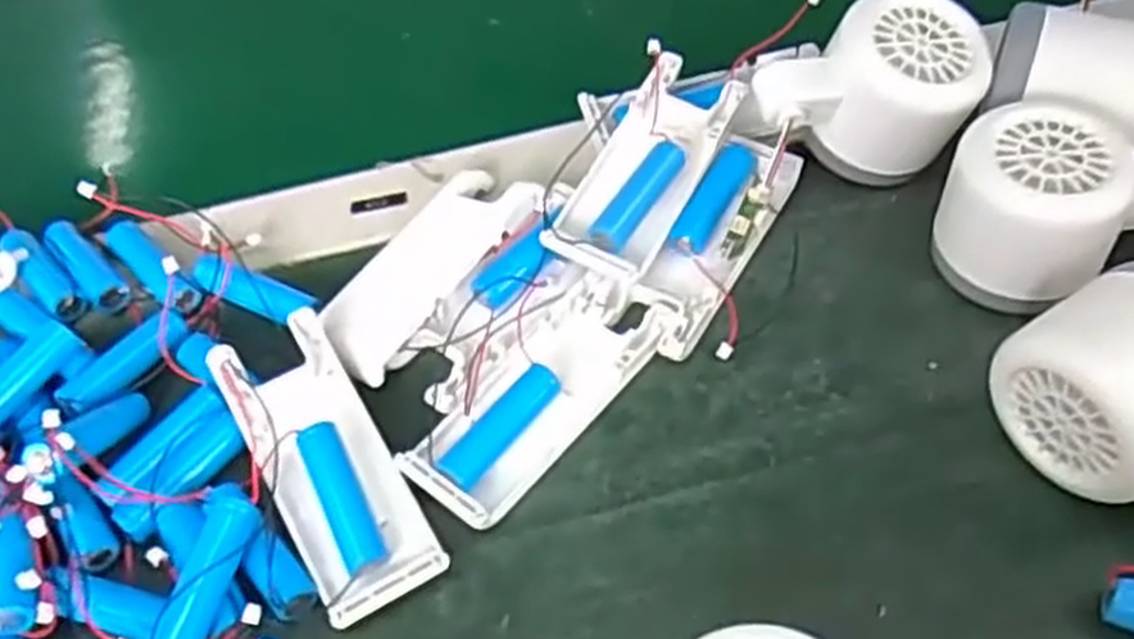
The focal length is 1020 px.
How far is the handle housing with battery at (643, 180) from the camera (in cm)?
39.8
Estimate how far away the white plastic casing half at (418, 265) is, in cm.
38.4
